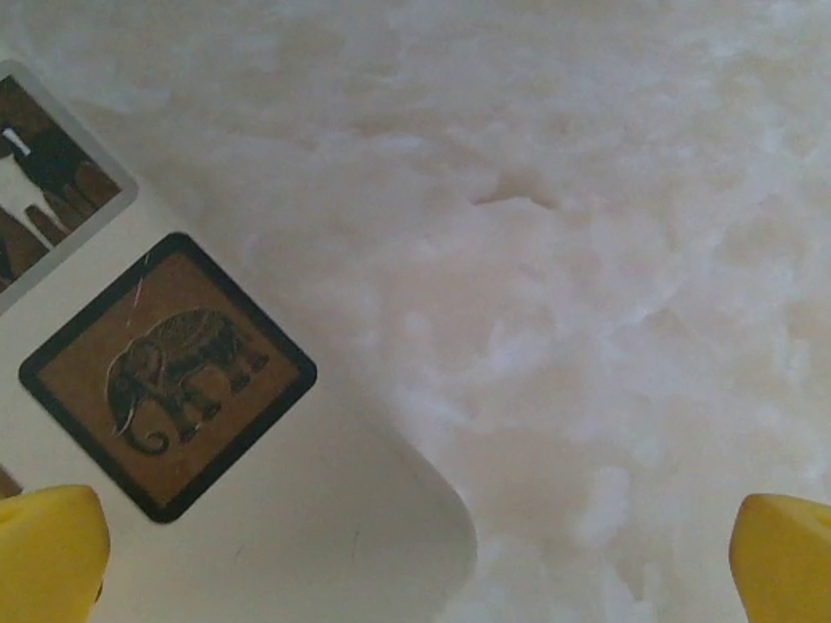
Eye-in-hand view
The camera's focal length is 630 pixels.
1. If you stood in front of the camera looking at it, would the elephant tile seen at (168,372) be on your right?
Yes.
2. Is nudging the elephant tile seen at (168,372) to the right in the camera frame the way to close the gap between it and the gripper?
Yes.
